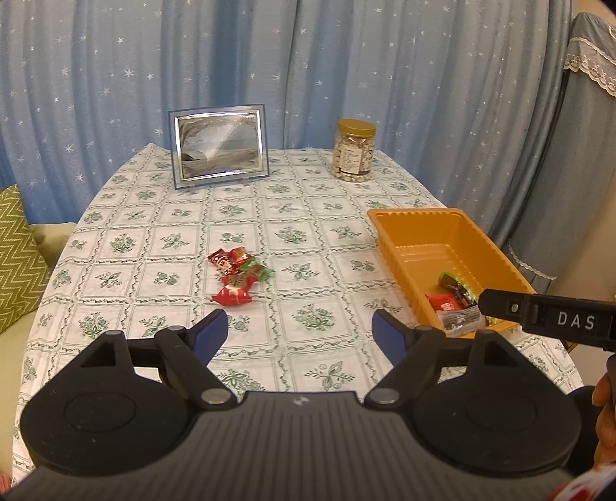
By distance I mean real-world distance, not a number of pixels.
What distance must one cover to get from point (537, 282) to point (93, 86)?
6.612 feet

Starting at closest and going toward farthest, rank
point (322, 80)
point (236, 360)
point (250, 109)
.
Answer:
point (236, 360) → point (250, 109) → point (322, 80)

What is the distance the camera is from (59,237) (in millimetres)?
715

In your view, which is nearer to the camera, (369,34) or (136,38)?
(136,38)

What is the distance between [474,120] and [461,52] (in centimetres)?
32.6

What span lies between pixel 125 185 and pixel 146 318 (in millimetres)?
414

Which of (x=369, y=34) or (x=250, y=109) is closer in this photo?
(x=250, y=109)

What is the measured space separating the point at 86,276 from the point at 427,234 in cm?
59.5

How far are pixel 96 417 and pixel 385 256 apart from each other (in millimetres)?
433

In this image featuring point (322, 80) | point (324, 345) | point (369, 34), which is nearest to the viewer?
point (324, 345)

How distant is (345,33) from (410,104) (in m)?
0.359

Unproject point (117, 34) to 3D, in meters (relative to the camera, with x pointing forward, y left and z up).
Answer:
(0.532, 0.523, 0.598)

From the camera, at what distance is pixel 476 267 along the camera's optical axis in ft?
1.433

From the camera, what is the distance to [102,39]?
0.524 meters

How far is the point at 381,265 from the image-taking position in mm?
451

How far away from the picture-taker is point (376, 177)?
71.0cm

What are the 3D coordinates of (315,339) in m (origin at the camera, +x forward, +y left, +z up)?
(0.336, -0.018, -0.116)

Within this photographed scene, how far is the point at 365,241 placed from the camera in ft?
1.631

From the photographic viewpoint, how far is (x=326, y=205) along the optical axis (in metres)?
0.581

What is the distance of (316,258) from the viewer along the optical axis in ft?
1.496

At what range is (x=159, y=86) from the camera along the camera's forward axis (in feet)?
2.206

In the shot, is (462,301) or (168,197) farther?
(168,197)

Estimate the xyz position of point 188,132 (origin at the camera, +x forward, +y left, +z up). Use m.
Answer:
(0.548, 0.237, 0.235)
